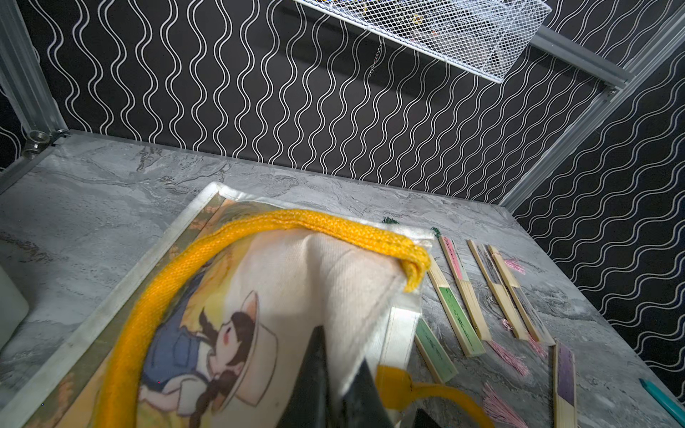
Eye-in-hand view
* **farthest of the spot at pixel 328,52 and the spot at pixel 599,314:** The spot at pixel 599,314
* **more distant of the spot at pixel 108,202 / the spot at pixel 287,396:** The spot at pixel 108,202
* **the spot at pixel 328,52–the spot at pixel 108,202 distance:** 42.7 cm
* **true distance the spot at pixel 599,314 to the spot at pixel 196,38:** 98.1 cm
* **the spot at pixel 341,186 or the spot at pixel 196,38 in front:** The spot at pixel 196,38
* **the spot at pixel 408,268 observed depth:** 9.9 cm
